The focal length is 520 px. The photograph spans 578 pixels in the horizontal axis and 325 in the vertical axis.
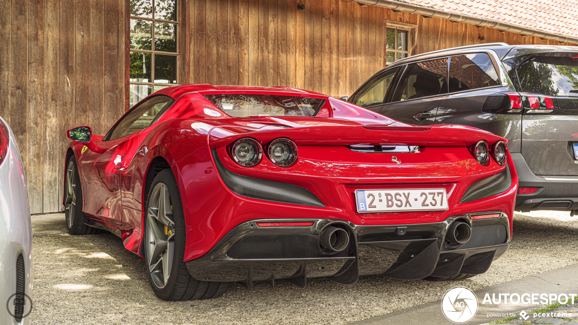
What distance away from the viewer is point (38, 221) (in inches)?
226

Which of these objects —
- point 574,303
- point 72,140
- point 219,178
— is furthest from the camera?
point 72,140

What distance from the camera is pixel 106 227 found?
4.13 meters

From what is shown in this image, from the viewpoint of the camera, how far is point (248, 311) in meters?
2.77

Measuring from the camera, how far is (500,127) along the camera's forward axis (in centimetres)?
421

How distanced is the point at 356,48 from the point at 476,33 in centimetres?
377

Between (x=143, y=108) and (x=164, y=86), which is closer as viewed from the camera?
(x=143, y=108)

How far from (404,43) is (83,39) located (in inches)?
244

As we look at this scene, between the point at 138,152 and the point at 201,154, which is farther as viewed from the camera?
the point at 138,152

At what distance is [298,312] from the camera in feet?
9.07

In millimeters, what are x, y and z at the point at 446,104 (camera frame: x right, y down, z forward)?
(1463, -540, 4859)

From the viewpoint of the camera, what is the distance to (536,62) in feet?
14.6

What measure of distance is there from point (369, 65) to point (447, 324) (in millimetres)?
7244

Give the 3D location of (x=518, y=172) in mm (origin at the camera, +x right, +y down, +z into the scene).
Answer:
(1810, 81, 4121)

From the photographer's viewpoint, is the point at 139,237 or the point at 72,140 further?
the point at 72,140

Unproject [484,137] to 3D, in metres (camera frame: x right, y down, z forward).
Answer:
(1.07, -0.14, 2.85)

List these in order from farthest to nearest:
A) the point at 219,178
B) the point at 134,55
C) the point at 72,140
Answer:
the point at 134,55 → the point at 72,140 → the point at 219,178

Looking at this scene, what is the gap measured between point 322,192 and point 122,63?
510cm

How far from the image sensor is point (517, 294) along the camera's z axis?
3.13 m

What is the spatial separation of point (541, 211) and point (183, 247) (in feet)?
19.2

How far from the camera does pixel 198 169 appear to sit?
2.46 metres

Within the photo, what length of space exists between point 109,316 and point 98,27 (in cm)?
479

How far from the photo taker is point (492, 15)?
10633mm
